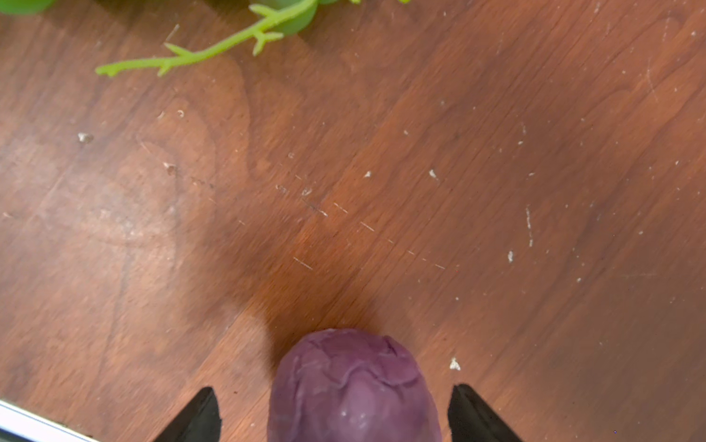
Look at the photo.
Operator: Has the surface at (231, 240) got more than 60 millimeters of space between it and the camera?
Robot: Yes
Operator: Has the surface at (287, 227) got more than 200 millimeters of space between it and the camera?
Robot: No
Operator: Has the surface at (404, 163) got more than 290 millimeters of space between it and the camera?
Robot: No
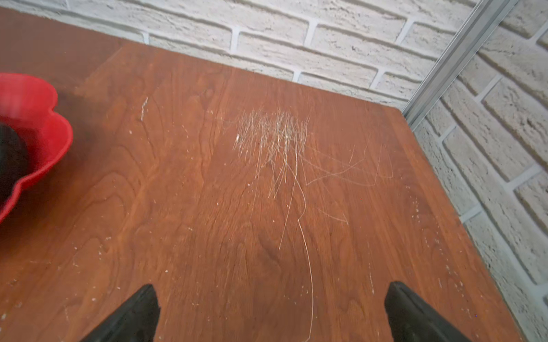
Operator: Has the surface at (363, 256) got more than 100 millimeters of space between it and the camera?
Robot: Yes
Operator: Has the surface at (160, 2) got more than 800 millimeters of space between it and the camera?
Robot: No
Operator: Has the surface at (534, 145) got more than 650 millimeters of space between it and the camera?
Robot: No
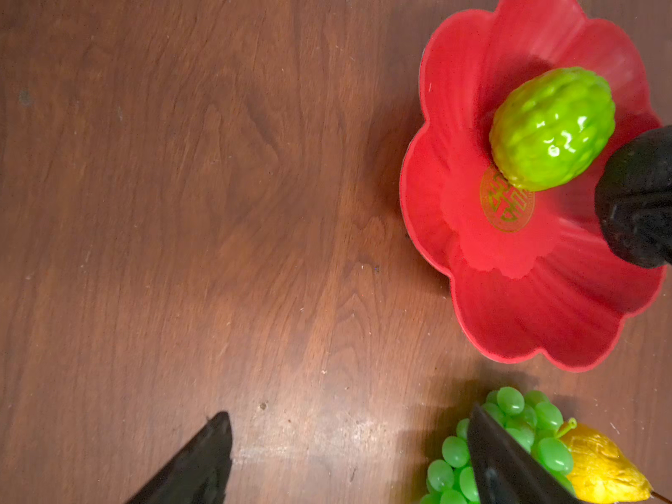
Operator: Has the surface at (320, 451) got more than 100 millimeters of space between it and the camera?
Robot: Yes
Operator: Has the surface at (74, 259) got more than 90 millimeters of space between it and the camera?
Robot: Yes
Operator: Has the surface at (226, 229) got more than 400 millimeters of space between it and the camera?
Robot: No
